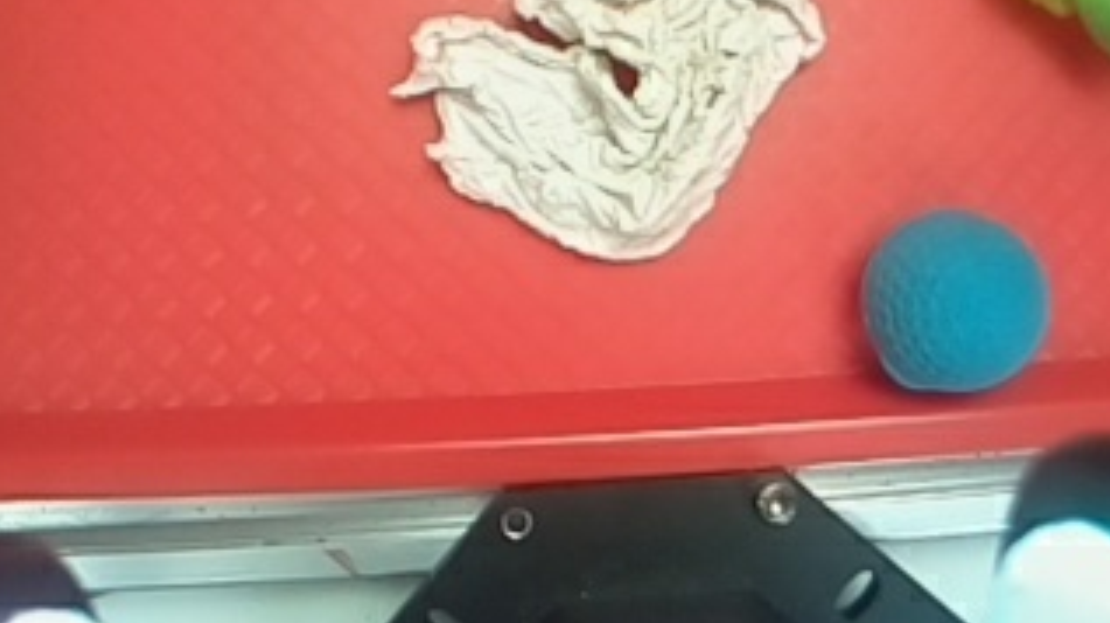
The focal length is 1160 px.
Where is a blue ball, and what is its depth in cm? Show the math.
Position in the image: (954, 285)
Endpoints: (863, 301), (1048, 301)
Size in pixels = 1048 - 863 = 185 px
Physical size: about 4.1 cm
Depth = focal length * physical size / size in pixels = 1160 * 4.1 / 185 = 25.7 cm
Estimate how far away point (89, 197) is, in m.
0.284
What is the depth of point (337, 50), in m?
0.289
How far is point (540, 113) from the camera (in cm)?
28.2
